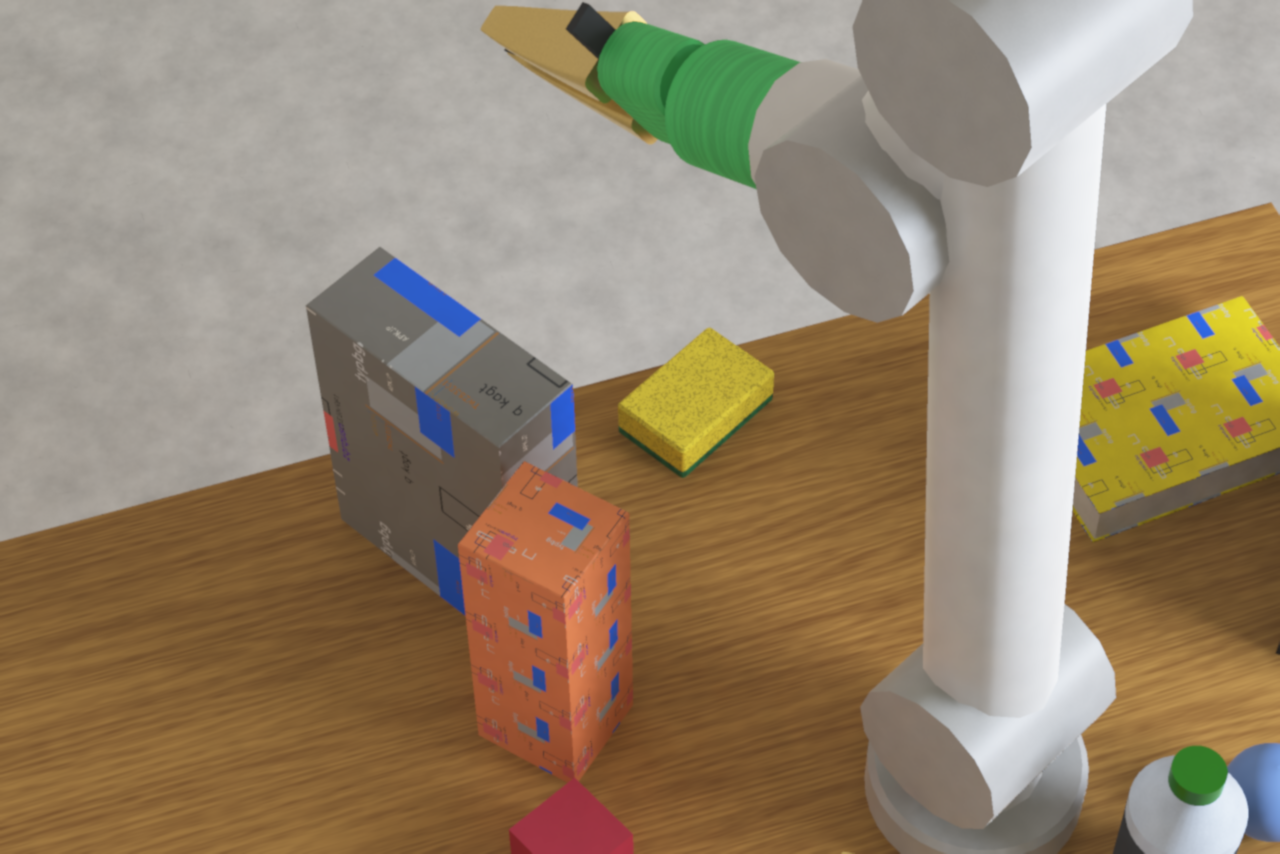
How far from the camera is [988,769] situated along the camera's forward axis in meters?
1.457

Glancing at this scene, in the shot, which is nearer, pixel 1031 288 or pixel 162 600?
pixel 1031 288

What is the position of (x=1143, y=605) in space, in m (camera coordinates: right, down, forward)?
(0.311, 0.110, 1.671)

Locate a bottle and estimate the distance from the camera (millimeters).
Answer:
(1184,807), 1456 millimeters

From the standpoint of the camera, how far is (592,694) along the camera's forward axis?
155.0cm

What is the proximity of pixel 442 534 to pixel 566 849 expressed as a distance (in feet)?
0.698

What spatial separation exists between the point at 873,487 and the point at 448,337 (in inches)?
13.23

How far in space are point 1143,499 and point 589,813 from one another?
16.32 inches

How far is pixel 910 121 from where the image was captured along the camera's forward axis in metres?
1.146

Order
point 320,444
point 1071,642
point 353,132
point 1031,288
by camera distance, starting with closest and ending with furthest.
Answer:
point 1031,288 → point 1071,642 → point 320,444 → point 353,132

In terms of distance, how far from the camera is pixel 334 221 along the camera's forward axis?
9.582 feet

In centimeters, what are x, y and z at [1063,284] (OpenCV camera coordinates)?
(19.0, -6.4, 121.6)

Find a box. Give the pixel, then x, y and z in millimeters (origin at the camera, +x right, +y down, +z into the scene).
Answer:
(428,414), at (-119, -7, 1521)

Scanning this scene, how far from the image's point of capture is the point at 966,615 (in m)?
1.401

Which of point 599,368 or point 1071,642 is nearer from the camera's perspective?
point 1071,642

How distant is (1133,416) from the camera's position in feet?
5.641

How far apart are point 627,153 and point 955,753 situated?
62.89 inches

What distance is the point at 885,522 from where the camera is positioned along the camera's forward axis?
171.0 centimetres

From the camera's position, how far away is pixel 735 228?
2910 millimetres
